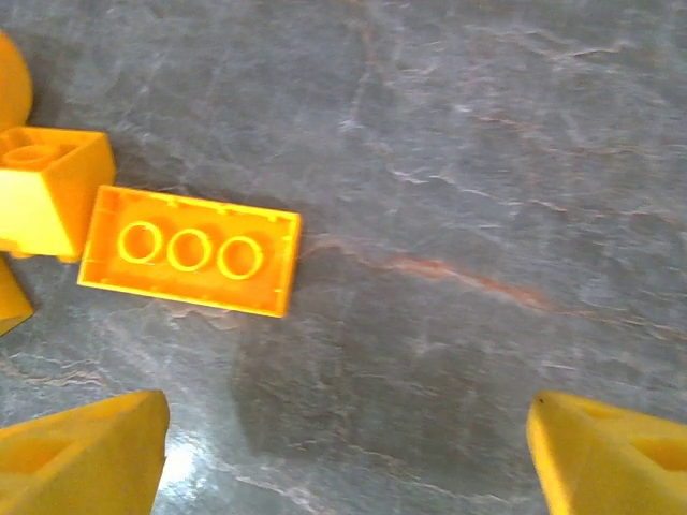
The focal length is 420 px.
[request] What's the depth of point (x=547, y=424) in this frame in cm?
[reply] 8.5cm
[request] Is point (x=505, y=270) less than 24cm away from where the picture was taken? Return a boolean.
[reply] true
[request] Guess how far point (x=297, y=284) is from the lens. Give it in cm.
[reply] 13.9cm
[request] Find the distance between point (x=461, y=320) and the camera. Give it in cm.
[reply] 13.6cm
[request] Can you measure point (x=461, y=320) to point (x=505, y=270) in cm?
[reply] 2.2cm
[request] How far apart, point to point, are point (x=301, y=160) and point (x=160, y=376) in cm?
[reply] 8.5cm
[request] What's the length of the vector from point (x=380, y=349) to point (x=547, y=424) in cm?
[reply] 5.9cm
